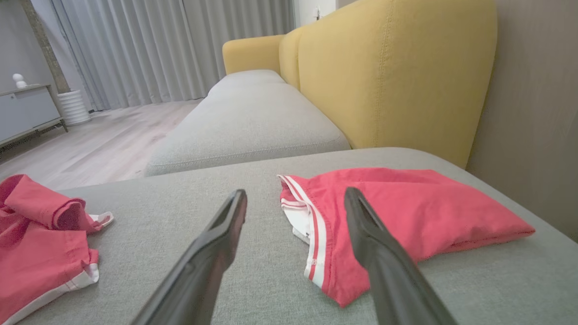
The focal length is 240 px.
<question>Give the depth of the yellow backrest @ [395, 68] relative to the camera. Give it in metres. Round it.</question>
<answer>0.54 metres</answer>
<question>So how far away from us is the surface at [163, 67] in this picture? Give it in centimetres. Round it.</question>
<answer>335 centimetres</answer>
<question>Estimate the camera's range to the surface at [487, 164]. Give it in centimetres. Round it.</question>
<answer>61 centimetres</answer>
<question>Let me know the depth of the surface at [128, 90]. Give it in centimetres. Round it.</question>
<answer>343 centimetres</answer>
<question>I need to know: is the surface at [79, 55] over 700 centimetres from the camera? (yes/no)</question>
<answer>No</answer>
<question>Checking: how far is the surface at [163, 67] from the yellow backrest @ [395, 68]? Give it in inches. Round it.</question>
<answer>141 inches</answer>
